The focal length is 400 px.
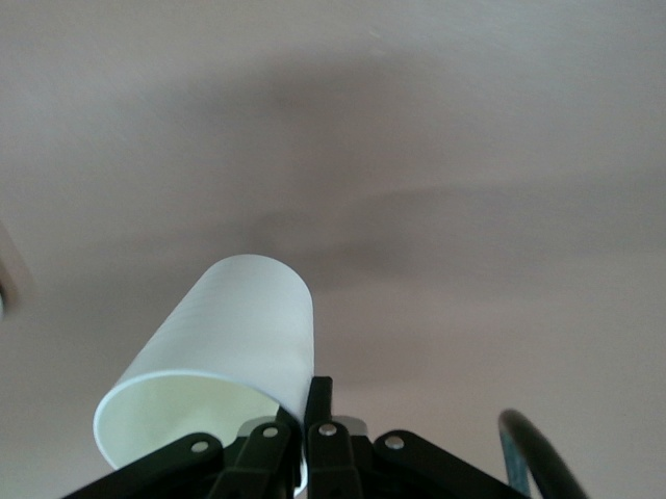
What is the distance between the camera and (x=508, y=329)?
0.283 m

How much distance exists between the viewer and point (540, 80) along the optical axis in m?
0.214

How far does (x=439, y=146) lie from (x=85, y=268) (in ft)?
0.906

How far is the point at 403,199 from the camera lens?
0.829 ft

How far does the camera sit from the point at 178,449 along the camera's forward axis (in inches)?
4.23

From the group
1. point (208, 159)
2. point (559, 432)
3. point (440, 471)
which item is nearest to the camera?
point (440, 471)

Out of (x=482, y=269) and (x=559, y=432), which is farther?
(x=559, y=432)

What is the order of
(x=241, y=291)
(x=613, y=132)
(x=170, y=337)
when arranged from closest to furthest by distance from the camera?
(x=170, y=337) < (x=241, y=291) < (x=613, y=132)

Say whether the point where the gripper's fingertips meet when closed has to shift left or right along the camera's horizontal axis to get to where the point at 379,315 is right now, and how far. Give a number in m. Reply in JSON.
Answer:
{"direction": "right", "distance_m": 0.043}

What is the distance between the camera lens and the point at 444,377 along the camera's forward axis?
0.309 meters

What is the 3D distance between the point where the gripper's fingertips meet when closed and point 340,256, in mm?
126

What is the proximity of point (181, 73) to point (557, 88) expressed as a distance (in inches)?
8.38

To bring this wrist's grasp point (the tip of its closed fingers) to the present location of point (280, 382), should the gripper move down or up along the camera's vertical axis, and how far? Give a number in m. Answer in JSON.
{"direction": "up", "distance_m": 0.019}

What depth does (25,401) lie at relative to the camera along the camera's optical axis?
0.391m

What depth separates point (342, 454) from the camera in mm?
104

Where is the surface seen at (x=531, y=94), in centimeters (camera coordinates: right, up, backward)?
(10.7, 8.6, -21.7)

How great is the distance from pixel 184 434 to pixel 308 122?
0.176 meters

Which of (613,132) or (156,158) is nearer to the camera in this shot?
(613,132)

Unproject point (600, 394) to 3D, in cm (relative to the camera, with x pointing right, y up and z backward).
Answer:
(19.7, -10.7, -29.6)

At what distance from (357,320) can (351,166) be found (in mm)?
114

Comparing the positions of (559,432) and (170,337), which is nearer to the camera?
(170,337)

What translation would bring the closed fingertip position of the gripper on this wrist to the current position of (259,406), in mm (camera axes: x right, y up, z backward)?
(-22, -7, -8)

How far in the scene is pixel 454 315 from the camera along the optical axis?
0.284m

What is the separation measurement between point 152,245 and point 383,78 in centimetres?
19.8

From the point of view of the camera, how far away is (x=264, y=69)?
0.756ft

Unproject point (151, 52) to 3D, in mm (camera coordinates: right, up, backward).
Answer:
(-108, 117, -235)

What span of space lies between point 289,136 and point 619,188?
0.645 ft
